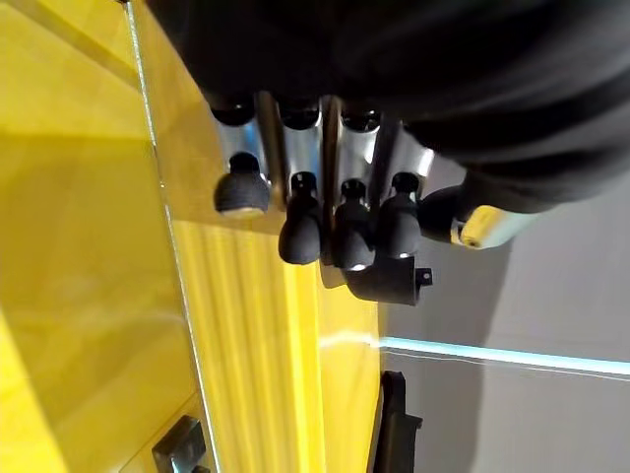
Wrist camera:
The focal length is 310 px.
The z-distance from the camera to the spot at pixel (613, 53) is 40 millimeters.
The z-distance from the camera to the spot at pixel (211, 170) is 147 millimeters.
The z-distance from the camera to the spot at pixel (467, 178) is 89 millimeters.
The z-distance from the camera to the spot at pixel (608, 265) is 685 millimeters.
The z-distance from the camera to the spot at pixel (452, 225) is 104 millimeters.
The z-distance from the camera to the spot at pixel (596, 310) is 712 millimeters.
